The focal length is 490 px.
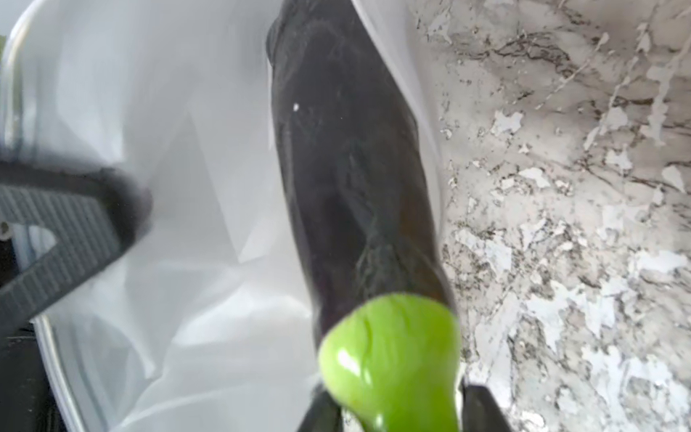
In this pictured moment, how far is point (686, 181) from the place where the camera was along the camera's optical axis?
6.20 inches

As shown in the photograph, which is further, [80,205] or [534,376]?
[534,376]

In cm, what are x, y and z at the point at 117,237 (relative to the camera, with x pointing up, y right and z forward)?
(-0.3, -4.7, 10.9)

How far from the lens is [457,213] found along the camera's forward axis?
0.230 meters

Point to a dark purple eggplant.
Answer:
(352, 162)

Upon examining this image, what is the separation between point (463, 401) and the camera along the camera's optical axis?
0.311ft

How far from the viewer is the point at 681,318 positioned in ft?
0.519

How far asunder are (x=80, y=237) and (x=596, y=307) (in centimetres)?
16.7

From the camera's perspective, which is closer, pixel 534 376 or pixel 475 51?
pixel 534 376

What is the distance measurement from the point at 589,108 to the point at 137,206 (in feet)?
0.537

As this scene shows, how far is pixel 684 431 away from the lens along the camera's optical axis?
0.158 metres

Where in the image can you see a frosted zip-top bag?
[169, 102]

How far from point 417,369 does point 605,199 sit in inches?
5.33

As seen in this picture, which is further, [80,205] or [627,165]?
[627,165]

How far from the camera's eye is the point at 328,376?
84 mm

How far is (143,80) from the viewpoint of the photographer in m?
0.112

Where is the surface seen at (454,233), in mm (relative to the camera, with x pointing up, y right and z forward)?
(-7, 53, 232)

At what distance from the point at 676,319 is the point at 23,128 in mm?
193

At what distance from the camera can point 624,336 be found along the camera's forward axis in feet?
0.565
